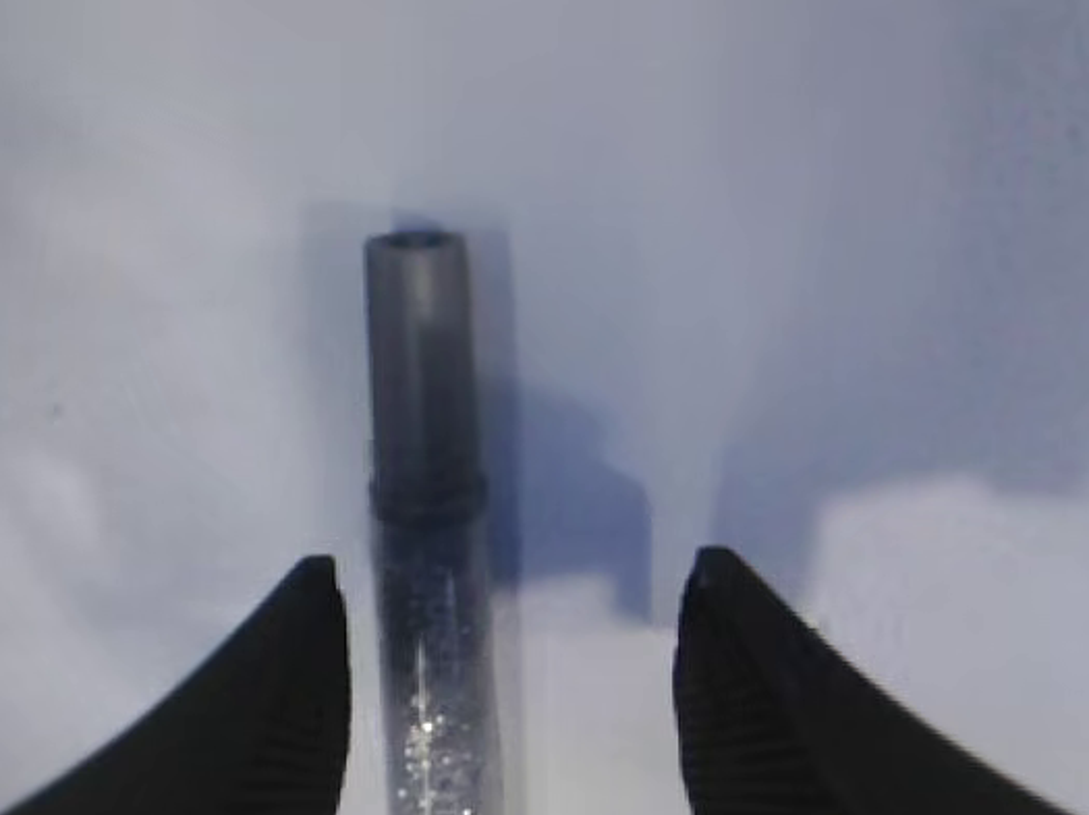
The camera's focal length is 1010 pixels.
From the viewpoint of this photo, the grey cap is eleven centimetres away.
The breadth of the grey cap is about one centimetre.
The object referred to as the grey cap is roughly three centimetres long.
